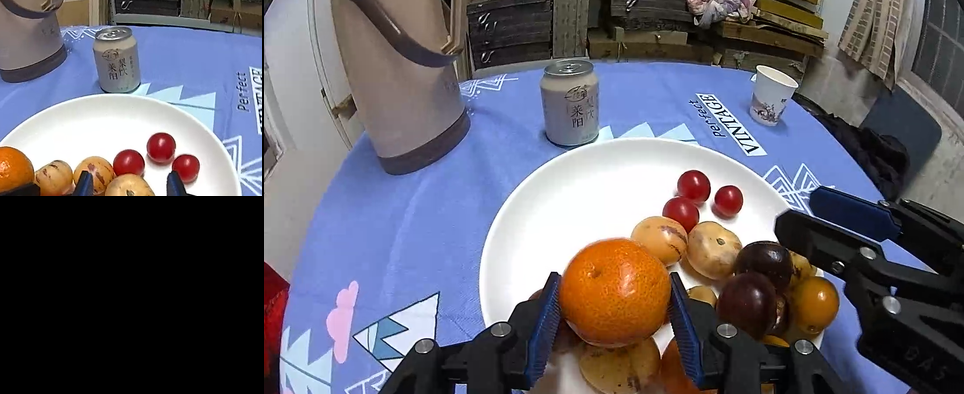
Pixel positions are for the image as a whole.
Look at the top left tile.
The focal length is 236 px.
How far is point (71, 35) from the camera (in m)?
0.550
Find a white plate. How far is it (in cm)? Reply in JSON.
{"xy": [93, 124], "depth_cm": 28.6}
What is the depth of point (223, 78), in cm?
36.0
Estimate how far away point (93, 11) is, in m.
1.217
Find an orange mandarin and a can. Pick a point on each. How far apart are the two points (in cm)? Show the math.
Orange mandarin: pixel (5, 169), depth ≈ 14.8 cm
Can: pixel (116, 65), depth ≈ 32.0 cm
Difference in the image plane ≈ 13.2 cm
Depth difference = 32.0 - 14.8 = 17.2 cm
Straight-line distance = sqrt(difference in the image plane^2 + depth difference^2) = sqrt(13.2^2 + 17.2^2) = 21.7 cm
